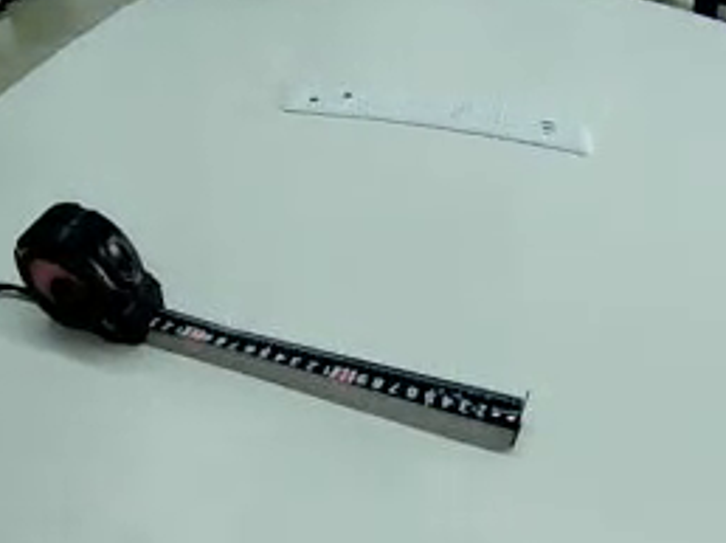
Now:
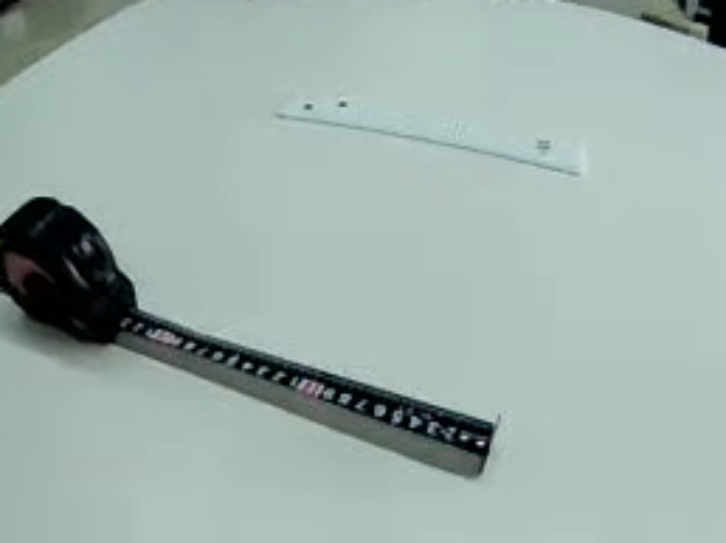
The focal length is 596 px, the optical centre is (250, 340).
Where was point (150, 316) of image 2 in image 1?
[179, 314]
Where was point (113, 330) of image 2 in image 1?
[143, 330]
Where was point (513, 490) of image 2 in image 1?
[541, 466]
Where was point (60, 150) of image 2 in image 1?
[67, 154]
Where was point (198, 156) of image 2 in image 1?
[209, 154]
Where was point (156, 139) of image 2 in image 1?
[165, 139]
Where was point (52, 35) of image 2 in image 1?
[43, 42]
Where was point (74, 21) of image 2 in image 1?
[65, 26]
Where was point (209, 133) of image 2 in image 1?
[217, 131]
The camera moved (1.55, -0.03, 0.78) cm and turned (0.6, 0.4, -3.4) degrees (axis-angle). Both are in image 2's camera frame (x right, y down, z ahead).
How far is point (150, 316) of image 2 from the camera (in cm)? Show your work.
Match in image 1: (179, 314)
Lens distortion: small
Without the rotation = (179, 314) rotated by (-0.6, -0.4, 3.4) degrees = (176, 316)
Disparity in x = 176 - 150 = 26 px
Pixels from centre = 176 - 250 = -74 px
Depth = (focal length × move right - pixels from centre × move ahead) / disparity = (596 × 1.55 - (-74) × 0.78) / 26 = (923.8 - (-57.72)) / 26 = 981.52 / 26 = 37.8 cm
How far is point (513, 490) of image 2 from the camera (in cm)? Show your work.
Match in image 1: (541, 466)
Lens distortion: too large to triangulate
Depth by eye ≈ 27.6 cm
